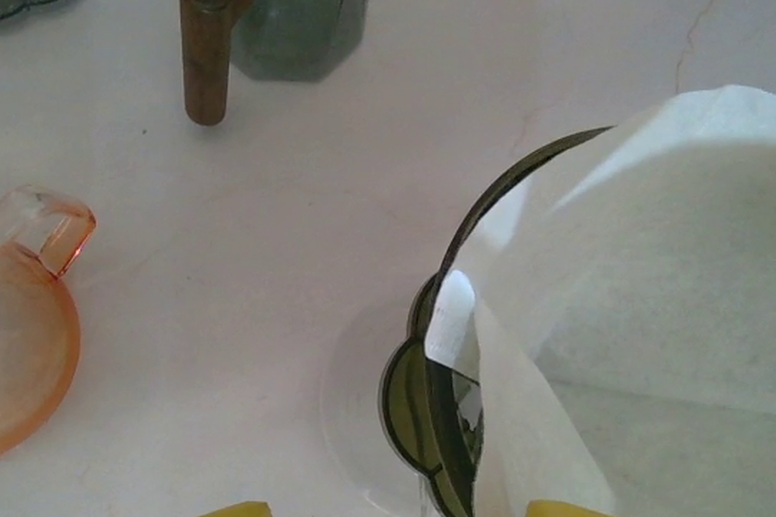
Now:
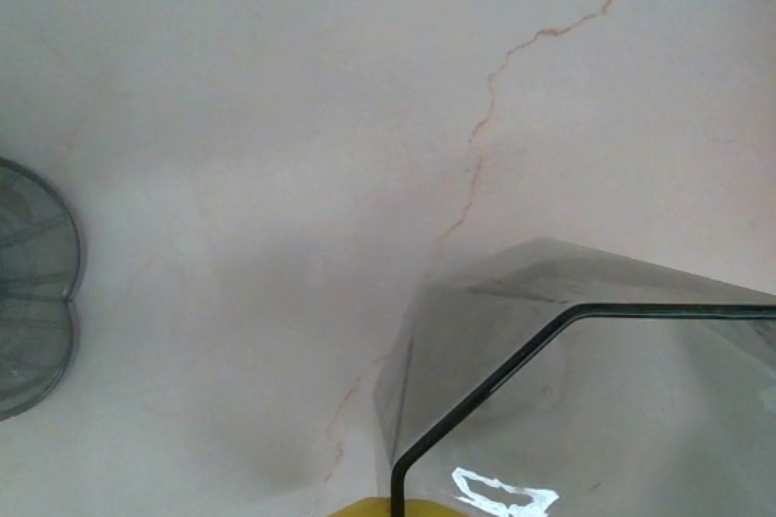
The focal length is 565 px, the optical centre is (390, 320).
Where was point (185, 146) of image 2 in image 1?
out of view
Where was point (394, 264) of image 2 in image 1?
out of view
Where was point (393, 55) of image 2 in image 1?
out of view
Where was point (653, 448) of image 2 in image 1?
[462, 51]
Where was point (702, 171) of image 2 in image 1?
out of view
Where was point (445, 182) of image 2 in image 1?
out of view
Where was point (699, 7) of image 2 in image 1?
out of view
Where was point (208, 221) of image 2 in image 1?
out of view
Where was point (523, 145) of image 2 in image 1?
out of view
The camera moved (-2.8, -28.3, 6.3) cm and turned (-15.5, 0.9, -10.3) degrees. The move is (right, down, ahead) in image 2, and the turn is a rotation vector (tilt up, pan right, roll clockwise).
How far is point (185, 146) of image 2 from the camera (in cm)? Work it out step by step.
Same point in image 1: out of view, so can't triangulate
Depth ~ 17.0 cm
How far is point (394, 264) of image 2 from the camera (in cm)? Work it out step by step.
Same point in image 1: out of view, so can't triangulate
Depth ~ 18.9 cm
